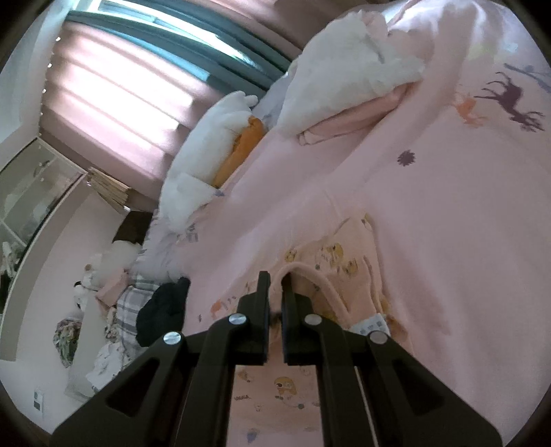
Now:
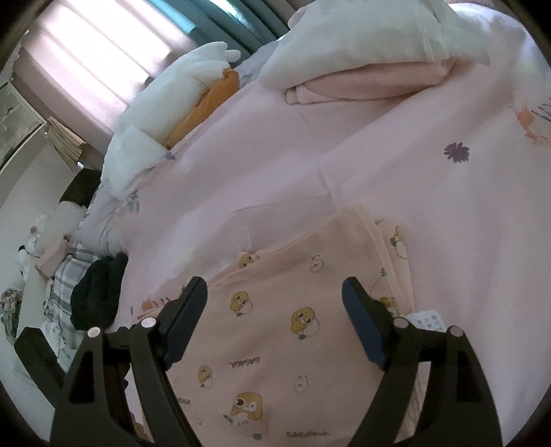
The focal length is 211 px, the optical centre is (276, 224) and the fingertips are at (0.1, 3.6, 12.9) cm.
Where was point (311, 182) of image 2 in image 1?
[321, 198]
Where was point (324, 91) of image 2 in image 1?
[322, 133]
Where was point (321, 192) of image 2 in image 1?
[327, 204]
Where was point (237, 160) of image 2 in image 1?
[274, 191]
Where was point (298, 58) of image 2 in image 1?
[299, 115]
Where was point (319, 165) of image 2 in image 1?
[324, 186]
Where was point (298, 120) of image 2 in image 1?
[311, 156]
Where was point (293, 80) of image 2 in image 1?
[300, 129]
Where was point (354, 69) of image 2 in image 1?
[337, 115]
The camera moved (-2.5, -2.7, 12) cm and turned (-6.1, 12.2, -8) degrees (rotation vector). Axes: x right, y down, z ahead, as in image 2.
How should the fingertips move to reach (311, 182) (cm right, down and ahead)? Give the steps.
Match in image 1: (321, 198)
Lens distortion: small
Corrected for the turn = (321, 198) rotated by (6.1, -12.2, 8) degrees = (281, 179)
Shift in x = 281 - 311 = -30 px
Pixels from centre = 281 - 276 = 5 px
Depth = (focal length · move right - pixels from centre · move ahead) / shift = (211 · (-2.5) - 5 · 12) / (-30) = (-527.5 - 60) / (-30) = -587.5 / (-30) = 19.6 cm
Right of the camera ≈ 3.4 cm
Down from the camera ≈ -4.0 cm
From the fingertips = (right, down, depth) - fingertips = (3.4, -4.0, 19.6) - (0.1, 3.6, 12.9) = (3.3, -7.6, 6.7) cm
Between the fingers? no
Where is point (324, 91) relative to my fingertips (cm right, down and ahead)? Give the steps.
Match in image 1: (322, 133)
Lens distortion: too large to triangulate
Estimated depth ≈ 21.8 cm
Right of the camera ≈ 6.0 cm
Down from the camera ≈ -16.4 cm
From the fingertips = (right, down, depth) - fingertips = (6.0, -16.4, 21.8) - (0.1, 3.6, 12.9) = (5.9, -20.0, 8.9) cm
Between the fingers? no
